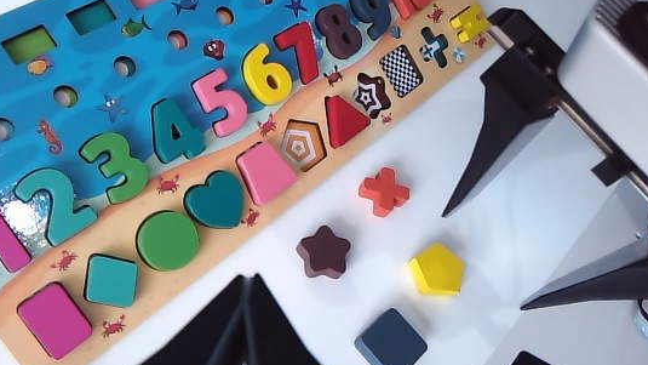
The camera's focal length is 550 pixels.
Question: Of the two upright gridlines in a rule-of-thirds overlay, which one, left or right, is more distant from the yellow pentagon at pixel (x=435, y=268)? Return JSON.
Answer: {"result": "left"}

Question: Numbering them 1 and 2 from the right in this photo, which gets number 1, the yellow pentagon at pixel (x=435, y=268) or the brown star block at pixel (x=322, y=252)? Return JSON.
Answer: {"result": "the yellow pentagon"}

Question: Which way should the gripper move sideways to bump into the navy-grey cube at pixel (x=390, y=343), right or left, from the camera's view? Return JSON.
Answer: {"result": "right"}

